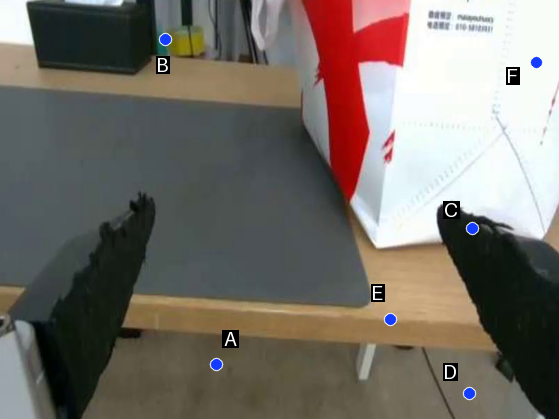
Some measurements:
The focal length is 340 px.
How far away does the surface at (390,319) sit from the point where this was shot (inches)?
11.0
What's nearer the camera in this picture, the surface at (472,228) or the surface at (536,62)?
surface at (472,228)
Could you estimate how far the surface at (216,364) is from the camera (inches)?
50.9
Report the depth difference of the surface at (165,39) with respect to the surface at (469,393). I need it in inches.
-10.4
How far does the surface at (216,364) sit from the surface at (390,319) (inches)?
44.5
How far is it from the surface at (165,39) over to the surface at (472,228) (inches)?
44.5
